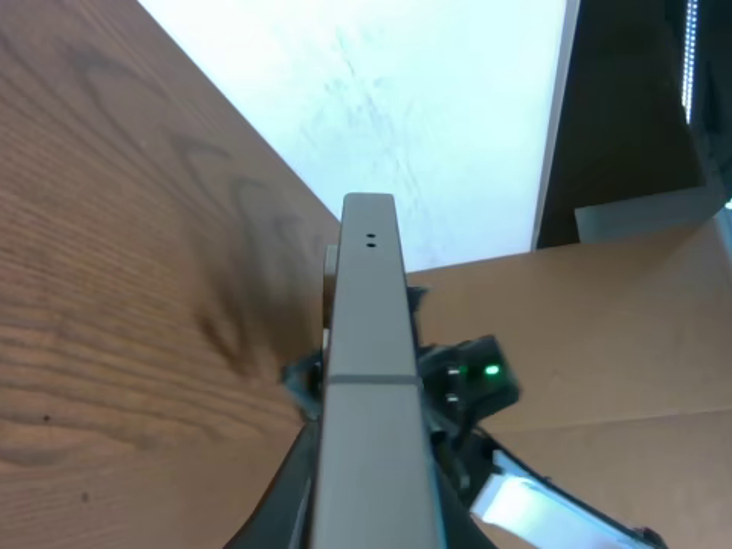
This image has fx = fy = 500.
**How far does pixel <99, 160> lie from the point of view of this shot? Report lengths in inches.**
Somewhere near 13.3 inches.

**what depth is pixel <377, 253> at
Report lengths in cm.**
It's roughly 12.9 centimetres from the lens.

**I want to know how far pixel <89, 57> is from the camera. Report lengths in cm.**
The depth is 34.3 centimetres.

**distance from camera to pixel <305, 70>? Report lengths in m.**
Depth: 0.510 metres.

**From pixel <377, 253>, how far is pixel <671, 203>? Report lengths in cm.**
I get 282.3 centimetres.

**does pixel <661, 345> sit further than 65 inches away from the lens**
Nope.

